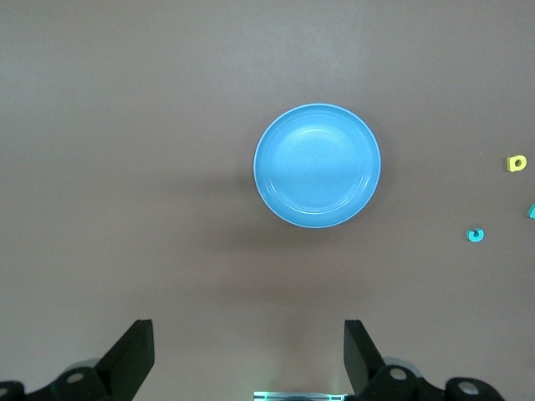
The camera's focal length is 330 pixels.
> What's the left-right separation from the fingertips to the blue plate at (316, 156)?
Right 84 mm
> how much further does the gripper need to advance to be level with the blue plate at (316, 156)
365 mm
